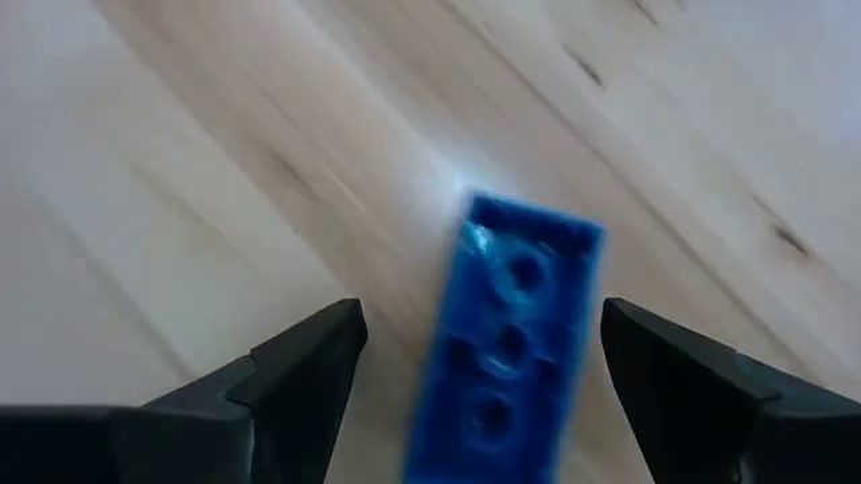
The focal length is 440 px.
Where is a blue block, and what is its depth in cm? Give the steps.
Pixel: (515, 313)
Edges: (437, 336), (578, 370)
Apparent size = sqrt((578 - 437)^2 + (370 - 336)^2) = 145 px
True size ≈ 3.9 cm
Distance = focal length * true size / apparent size = 440 * 3.9 / 145 = 11.8 cm
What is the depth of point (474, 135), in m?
0.123
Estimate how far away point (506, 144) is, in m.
0.124
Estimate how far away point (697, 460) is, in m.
0.073
